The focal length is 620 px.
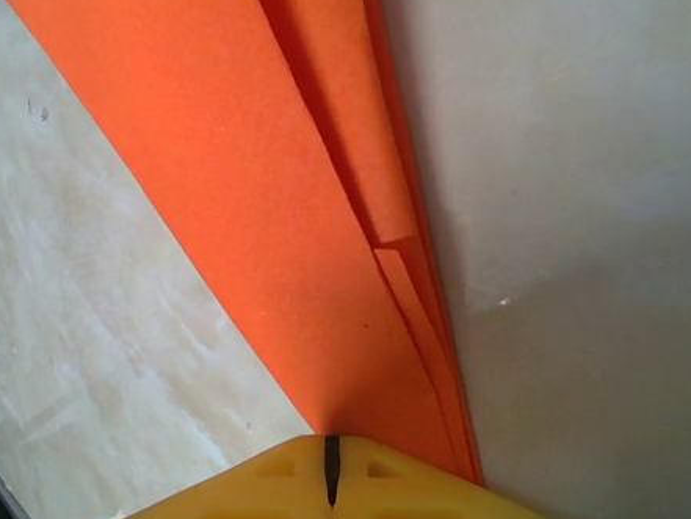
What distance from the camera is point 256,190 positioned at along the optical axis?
8.1cm

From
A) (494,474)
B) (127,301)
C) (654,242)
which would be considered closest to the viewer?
(654,242)

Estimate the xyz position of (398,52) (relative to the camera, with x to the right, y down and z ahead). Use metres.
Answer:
(0.006, -0.024, 0.071)

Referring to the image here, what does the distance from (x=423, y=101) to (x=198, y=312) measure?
0.222ft

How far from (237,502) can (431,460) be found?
0.025 m

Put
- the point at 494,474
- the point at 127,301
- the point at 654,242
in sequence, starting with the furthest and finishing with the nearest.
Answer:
the point at 127,301 > the point at 494,474 > the point at 654,242

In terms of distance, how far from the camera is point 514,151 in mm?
64

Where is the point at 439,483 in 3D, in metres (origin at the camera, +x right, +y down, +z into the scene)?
(0.011, 0.027, 0.076)

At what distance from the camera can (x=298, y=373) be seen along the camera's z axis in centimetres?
9.2

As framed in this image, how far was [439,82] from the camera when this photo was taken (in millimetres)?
68

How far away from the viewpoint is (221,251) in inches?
3.60

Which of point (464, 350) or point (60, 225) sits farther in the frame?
point (60, 225)

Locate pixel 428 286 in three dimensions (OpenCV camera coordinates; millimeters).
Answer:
(10, 3, 73)

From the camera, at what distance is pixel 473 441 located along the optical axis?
77 millimetres

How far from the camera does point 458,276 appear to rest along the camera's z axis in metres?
0.073

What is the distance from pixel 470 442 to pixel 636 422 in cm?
2.1

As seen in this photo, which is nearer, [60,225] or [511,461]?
[511,461]

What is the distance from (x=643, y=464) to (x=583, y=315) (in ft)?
0.052

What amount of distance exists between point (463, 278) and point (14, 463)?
263 mm

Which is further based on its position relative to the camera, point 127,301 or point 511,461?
point 127,301

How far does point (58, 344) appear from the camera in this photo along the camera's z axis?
183 millimetres

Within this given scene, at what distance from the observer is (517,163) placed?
6.4 centimetres
